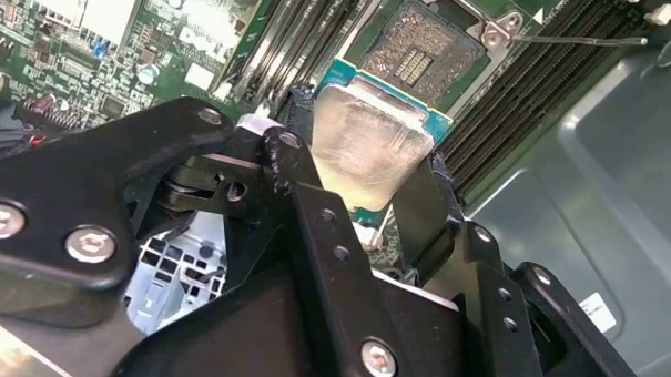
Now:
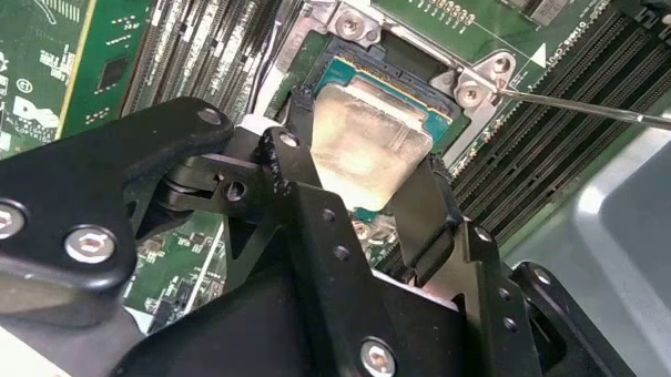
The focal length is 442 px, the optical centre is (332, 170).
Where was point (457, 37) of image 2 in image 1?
[486, 0]
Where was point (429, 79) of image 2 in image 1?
[466, 28]
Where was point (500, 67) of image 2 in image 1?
[513, 22]
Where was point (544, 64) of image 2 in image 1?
[541, 22]
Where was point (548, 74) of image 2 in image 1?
[544, 29]
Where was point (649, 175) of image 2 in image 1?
[608, 102]
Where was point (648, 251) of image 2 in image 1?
[604, 147]
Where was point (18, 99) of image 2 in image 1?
[184, 28]
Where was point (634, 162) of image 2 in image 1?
[600, 94]
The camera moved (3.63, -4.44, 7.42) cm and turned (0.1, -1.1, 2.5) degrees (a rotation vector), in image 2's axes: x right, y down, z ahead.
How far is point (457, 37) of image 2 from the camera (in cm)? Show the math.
Match in image 1: (486, 0)
Lens distortion: small
With the camera's turn undone = (486, 0) rotated by (-0.1, 1.1, -2.5) degrees = (488, -7)
Disparity in y = -7 - 37 = -44 px
Pixels from centre = -7 - 170 = -177 px
Depth = (focal length * move down - pixels from centre * move ahead) / disparity = (442 * (-4.44) - (-177) * 7.42) / (-44) = (-1962.48 - (-1313.34)) / (-44) = -649.14 / (-44) = 14.8 cm
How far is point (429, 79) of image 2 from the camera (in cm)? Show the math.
Match in image 1: (466, 28)
Lens distortion: small
With the camera's turn undone = (466, 28) rotated by (-0.1, 1.1, -2.5) degrees = (469, 22)
Disparity in y = 22 - 79 = -57 px
Pixels from centre = 22 - 170 = -148 px
Depth = (focal length * move down - pixels from centre * move ahead) / disparity = (442 * (-4.44) - (-148) * 7.42) / (-57) = (-1962.48 - (-1098.16)) / (-57) = -864.32 / (-57) = 15.2 cm
